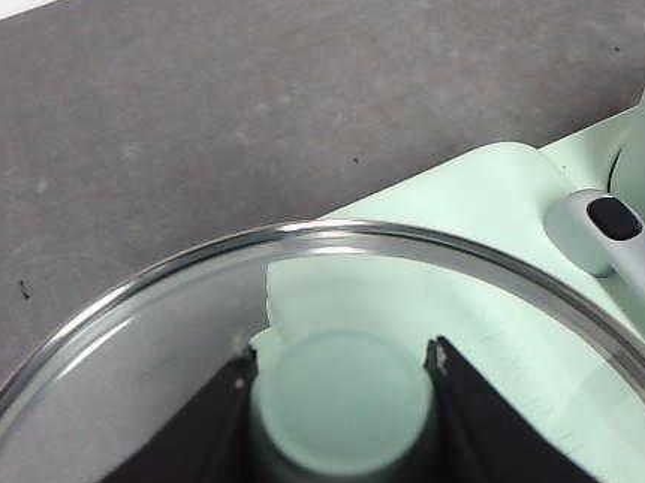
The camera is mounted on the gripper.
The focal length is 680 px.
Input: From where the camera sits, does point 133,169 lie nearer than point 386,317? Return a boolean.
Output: false
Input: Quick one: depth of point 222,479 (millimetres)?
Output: 102 mm
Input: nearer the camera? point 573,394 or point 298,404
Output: point 298,404
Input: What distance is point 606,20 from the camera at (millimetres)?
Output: 526 mm
